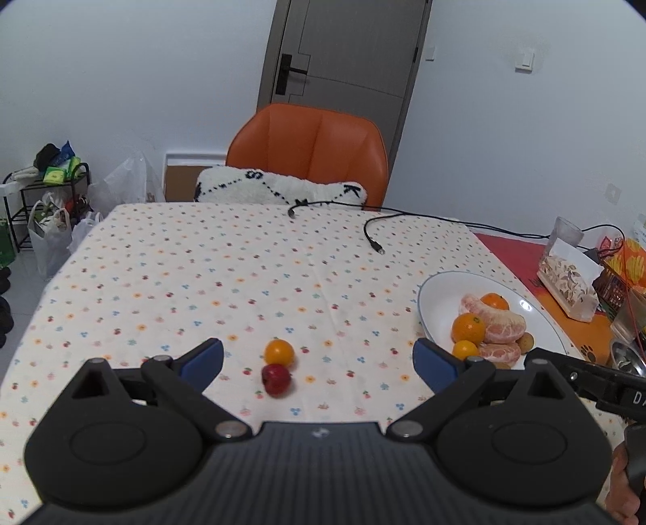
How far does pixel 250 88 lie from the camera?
1367 mm

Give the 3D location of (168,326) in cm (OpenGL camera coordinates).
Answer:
(-14.2, -5.3, -25.3)

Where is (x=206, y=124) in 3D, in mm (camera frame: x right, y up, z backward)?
(-621, 796, -1420)

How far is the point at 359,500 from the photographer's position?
4.0 centimetres

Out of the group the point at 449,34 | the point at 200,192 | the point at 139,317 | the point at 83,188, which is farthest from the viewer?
the point at 83,188

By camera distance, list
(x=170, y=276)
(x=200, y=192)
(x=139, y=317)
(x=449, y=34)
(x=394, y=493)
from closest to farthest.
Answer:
1. (x=394, y=493)
2. (x=139, y=317)
3. (x=170, y=276)
4. (x=200, y=192)
5. (x=449, y=34)

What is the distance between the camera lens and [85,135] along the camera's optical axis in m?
1.197

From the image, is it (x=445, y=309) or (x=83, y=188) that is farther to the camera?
(x=83, y=188)

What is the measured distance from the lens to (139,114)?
1263 mm

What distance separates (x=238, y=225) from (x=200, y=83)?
1.346 metres

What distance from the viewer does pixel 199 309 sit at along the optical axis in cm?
28.1

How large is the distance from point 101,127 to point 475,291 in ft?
6.126

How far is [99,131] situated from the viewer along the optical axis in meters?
1.221

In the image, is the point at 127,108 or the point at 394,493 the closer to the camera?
the point at 394,493

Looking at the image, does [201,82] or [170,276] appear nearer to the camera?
[170,276]

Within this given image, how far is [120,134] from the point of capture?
1.285m

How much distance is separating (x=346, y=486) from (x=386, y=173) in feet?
2.747

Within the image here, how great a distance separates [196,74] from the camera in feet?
4.067

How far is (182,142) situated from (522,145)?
1650 mm

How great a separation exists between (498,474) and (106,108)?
1904mm

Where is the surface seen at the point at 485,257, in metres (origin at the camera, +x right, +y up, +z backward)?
(0.321, 0.025, -0.520)

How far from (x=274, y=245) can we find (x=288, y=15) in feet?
4.935

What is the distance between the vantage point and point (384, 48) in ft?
4.467
